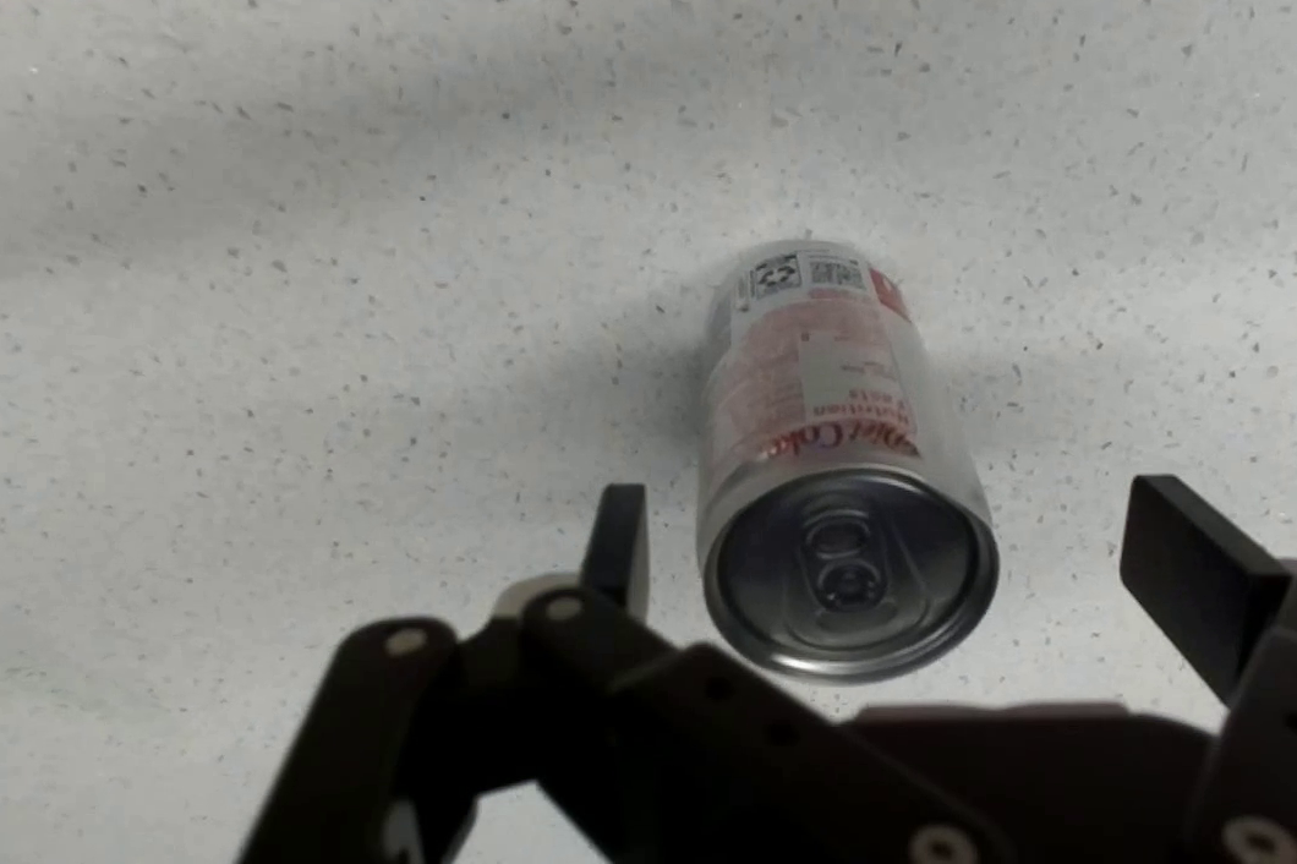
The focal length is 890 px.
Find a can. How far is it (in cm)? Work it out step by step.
Position in the image: (844, 537)
Opposite edges: (699, 484), (960, 437)
Size in pixels = √((960 − 699)² + (484 − 437)²) = 265 px
Actual size ≈ 5.1 cm
Distance = focal length × actual size / size in pixels = 890 × 5.1 / 265 = 17.1 cm
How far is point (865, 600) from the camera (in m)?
0.17
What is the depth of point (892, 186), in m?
0.23
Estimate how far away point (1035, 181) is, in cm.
23.2
